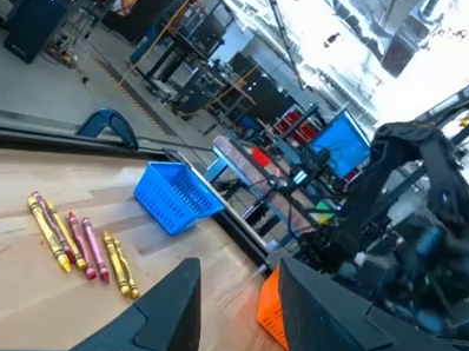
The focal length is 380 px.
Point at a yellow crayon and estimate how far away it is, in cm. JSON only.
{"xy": [57, 249], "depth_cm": 35.6}
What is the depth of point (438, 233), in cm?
53.3
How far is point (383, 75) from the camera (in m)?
4.082
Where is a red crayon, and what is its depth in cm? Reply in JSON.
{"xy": [78, 232], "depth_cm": 39.7}
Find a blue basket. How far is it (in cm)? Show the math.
Pixel: (172, 192)
Edges: (147, 166), (198, 221)
Span in pixels = sqrt((198 - 147)^2 + (221 - 166)^2) = 75 px
Real span: about 10.9 cm
Distance from the camera = focal length * real span / span in pixels = 380 * 10.9 / 75 = 55.2 cm
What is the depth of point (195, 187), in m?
0.677
